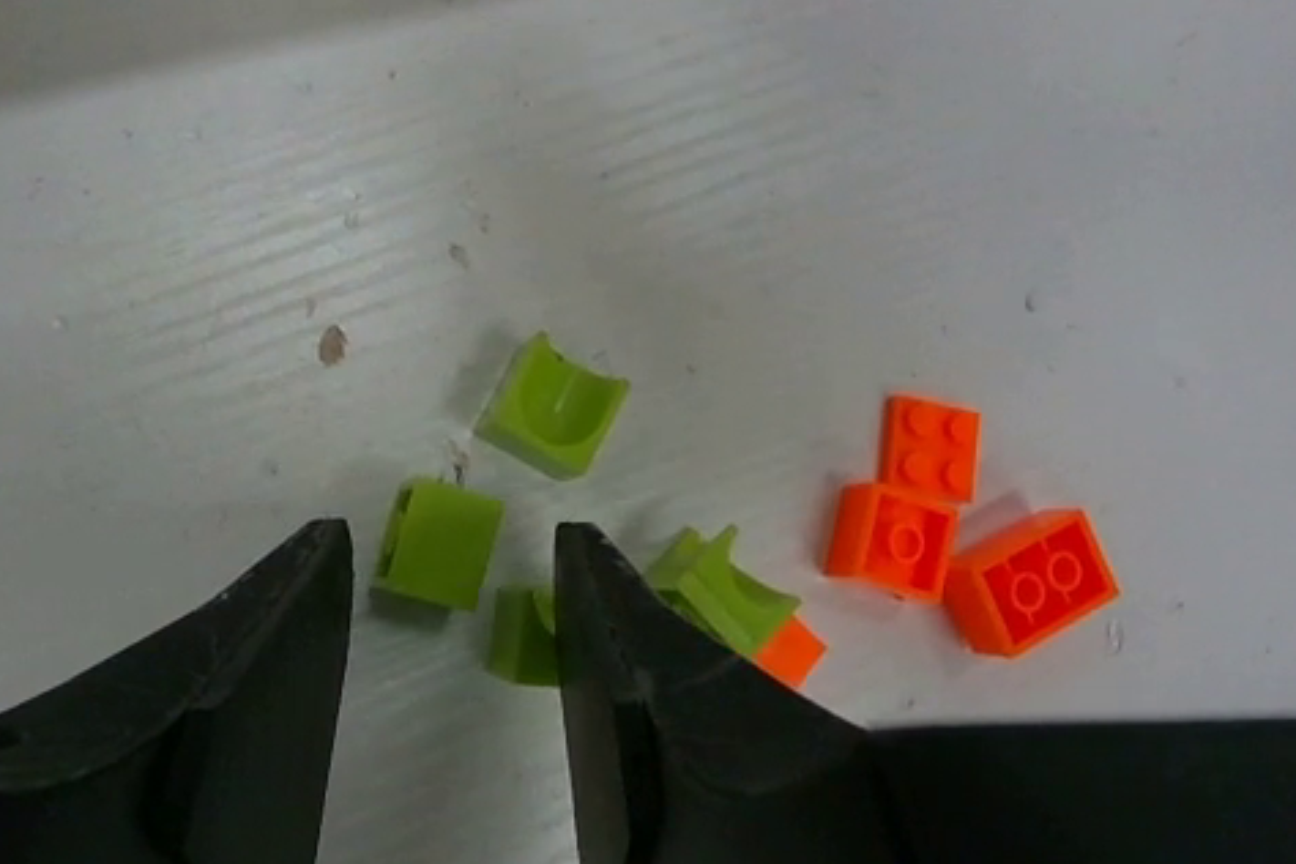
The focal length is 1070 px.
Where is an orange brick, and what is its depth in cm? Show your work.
Pixel: (928, 455)
Opposite edges: (919, 493), (940, 403)
Apparent size = √((940 - 919)² + (493 - 403)²) = 92 px
True size ≈ 1.6 cm
Depth = focal length × true size / apparent size = 1070 × 1.6 / 92 = 18.6 cm
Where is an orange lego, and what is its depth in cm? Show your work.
Pixel: (1026, 583)
Opposite edges: (954, 622), (1097, 548)
Apparent size = √((1097 - 954)² + (622 - 548)²) = 161 px
True size ≈ 2.7 cm
Depth = focal length × true size / apparent size = 1070 × 2.7 / 161 = 17.9 cm
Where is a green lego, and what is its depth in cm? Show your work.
Pixel: (550, 411)
Opposite edges: (504, 381), (604, 438)
Apparent size = √((604 - 504)² + (438 - 381)²) = 115 px
True size ≈ 1.7 cm
Depth = focal length × true size / apparent size = 1070 × 1.7 / 115 = 15.8 cm
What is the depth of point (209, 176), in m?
0.158
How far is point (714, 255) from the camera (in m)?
0.176
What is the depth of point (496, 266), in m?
0.167
